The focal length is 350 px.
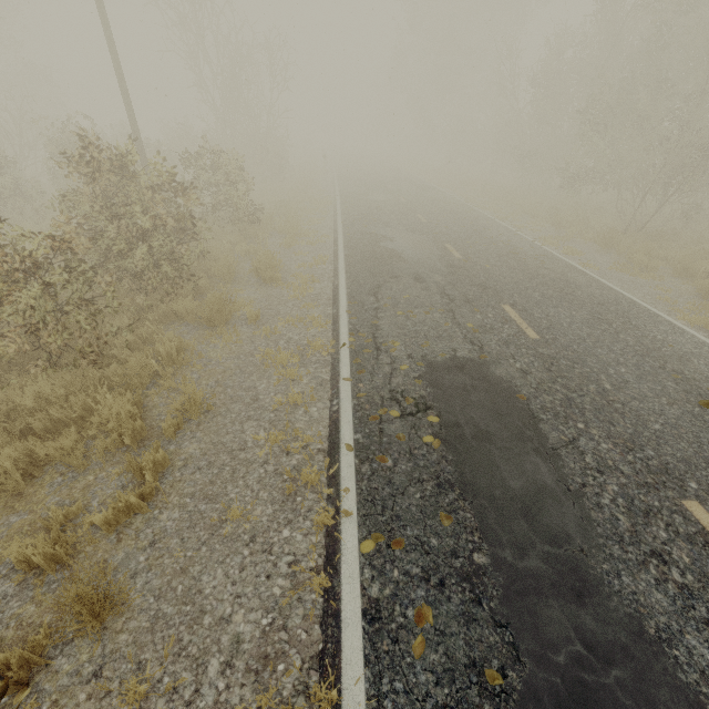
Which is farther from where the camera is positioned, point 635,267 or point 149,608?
point 635,267

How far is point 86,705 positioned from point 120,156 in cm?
949

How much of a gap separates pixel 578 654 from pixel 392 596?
4.70 ft

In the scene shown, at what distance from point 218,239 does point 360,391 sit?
32.7 feet

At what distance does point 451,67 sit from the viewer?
33.1m

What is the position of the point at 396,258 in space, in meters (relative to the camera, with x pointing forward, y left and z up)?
(10.83, -1.27, 2.93)

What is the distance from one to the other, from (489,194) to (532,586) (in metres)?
23.9

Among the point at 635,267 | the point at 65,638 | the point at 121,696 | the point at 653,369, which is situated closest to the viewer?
the point at 121,696

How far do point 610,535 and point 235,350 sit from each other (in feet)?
19.8

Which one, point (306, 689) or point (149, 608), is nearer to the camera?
point (306, 689)

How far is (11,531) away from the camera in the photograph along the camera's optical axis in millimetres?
3715

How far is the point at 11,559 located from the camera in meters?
3.12

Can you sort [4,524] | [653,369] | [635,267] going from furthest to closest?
1. [635,267]
2. [653,369]
3. [4,524]

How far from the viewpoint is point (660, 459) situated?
14.1 feet

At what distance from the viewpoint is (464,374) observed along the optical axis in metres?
5.73

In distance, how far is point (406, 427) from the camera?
4.76 meters

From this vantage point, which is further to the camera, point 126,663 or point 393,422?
point 393,422

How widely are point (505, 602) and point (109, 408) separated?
4951 mm

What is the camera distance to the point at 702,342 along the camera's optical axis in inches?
275

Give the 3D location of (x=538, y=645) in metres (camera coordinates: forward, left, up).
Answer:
(2.74, -1.43, -2.25)

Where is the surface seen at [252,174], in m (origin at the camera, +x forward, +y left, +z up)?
(25.20, 7.29, 12.80)

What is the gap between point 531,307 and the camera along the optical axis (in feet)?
26.1

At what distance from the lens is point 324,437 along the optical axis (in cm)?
480
